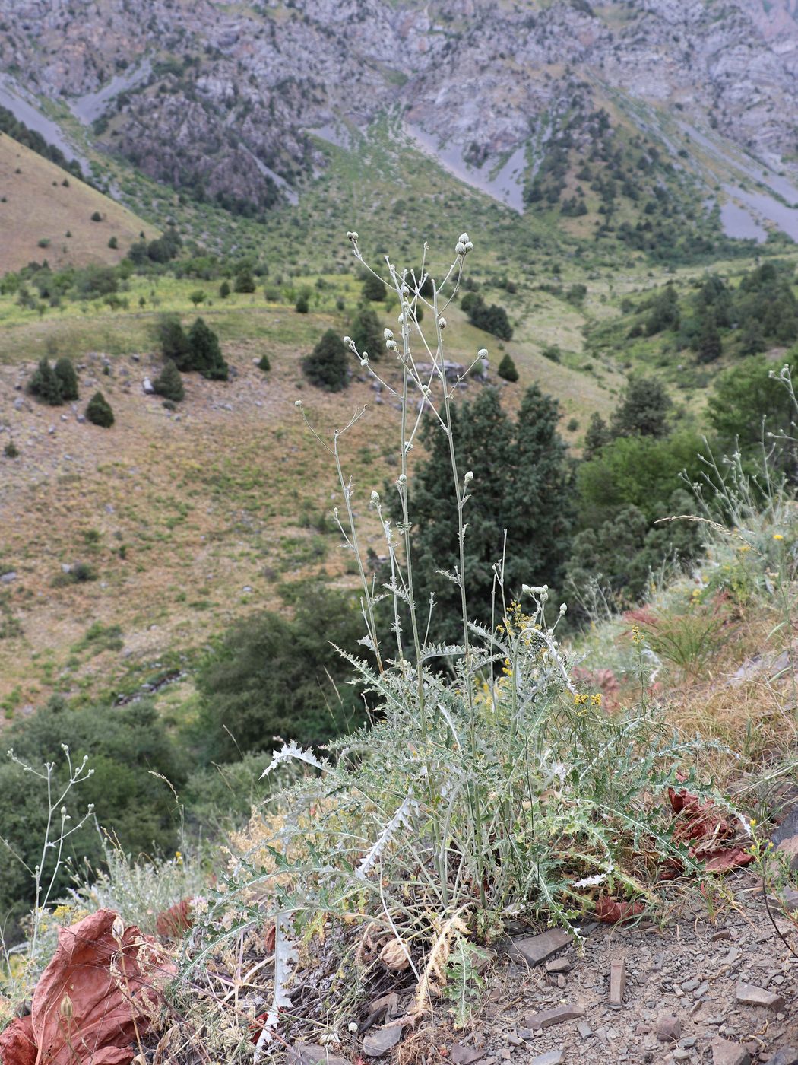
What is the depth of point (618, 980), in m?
1.356
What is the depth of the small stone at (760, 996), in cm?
119.8
